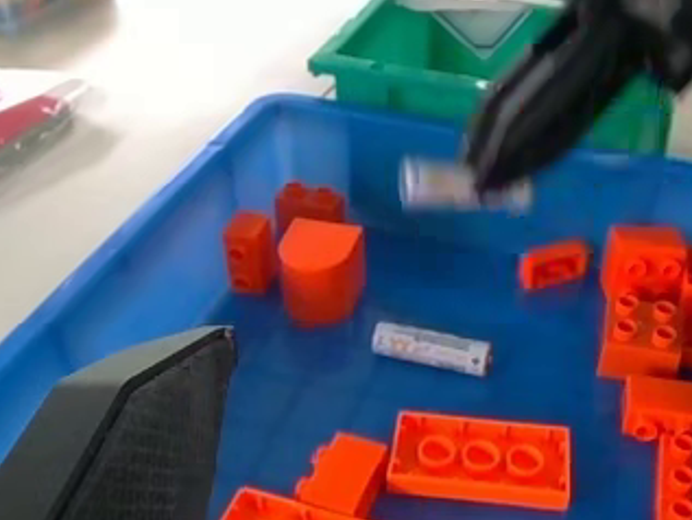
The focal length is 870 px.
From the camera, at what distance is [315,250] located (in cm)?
35.2

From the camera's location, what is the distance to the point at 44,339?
0.876ft

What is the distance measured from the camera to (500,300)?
0.37 m

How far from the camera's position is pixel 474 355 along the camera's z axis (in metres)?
0.33

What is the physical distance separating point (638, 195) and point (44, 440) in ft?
1.08

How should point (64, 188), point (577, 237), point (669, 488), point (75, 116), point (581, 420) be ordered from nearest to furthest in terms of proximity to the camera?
point (669, 488), point (581, 420), point (577, 237), point (64, 188), point (75, 116)

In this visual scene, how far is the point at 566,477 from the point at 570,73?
0.433 ft

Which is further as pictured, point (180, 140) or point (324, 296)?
point (180, 140)

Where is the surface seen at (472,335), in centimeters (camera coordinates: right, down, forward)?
(5.3, 3.1, 35.3)

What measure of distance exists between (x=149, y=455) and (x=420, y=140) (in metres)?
0.32

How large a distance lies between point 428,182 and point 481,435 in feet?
0.35

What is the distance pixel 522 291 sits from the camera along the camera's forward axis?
375 millimetres

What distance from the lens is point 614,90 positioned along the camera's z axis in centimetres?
28.4

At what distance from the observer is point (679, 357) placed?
1.006ft

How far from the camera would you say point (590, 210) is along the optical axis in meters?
0.37

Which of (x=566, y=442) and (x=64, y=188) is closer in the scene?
(x=566, y=442)

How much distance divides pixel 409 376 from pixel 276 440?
0.188ft

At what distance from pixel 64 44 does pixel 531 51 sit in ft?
1.41

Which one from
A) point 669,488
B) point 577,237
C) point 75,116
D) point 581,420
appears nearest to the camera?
point 669,488

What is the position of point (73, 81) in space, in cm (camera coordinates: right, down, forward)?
(-16.1, -10.6, 54.2)

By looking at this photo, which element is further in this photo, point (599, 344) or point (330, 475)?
point (599, 344)

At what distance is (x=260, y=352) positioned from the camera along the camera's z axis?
1.142 feet

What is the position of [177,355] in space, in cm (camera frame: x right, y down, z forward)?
(-1.7, 1.0, 8.9)
